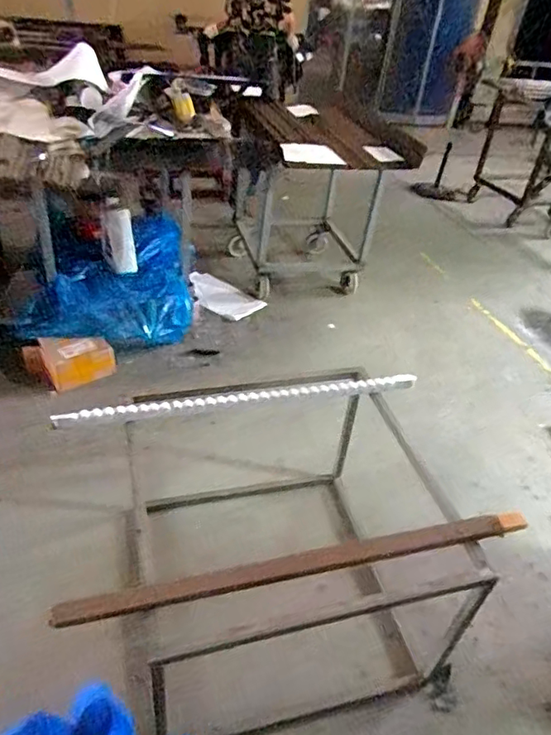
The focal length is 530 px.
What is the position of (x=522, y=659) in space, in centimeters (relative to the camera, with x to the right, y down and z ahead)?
(63.3, 74.7, 136.3)

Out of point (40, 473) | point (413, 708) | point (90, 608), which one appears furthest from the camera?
point (40, 473)

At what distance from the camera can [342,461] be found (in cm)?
177.0

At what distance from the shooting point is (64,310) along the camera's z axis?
202.4cm

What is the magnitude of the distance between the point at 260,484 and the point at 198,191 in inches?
68.21

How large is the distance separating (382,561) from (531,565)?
77.7cm

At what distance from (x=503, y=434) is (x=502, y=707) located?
0.98 meters

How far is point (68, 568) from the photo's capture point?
1.46 metres

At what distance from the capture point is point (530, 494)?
1.80 meters

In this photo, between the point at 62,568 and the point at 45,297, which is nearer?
the point at 62,568

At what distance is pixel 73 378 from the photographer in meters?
1.96

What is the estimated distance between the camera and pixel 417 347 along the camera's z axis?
2.39m

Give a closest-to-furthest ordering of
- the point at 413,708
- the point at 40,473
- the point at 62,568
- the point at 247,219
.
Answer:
the point at 413,708
the point at 62,568
the point at 40,473
the point at 247,219

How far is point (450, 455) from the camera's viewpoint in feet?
6.12

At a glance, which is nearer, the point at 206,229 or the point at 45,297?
the point at 45,297

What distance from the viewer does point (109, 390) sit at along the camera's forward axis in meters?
1.95

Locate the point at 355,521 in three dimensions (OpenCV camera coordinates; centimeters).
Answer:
(25.1, 48.3, 167.4)

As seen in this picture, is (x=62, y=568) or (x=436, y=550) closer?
(x=436, y=550)

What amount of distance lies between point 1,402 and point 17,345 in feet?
0.76

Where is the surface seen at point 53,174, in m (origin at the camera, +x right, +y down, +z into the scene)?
(-0.589, -0.512, 1.412)

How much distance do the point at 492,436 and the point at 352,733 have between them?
117.1 centimetres

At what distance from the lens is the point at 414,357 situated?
2.32 m

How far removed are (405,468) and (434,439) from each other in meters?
0.26
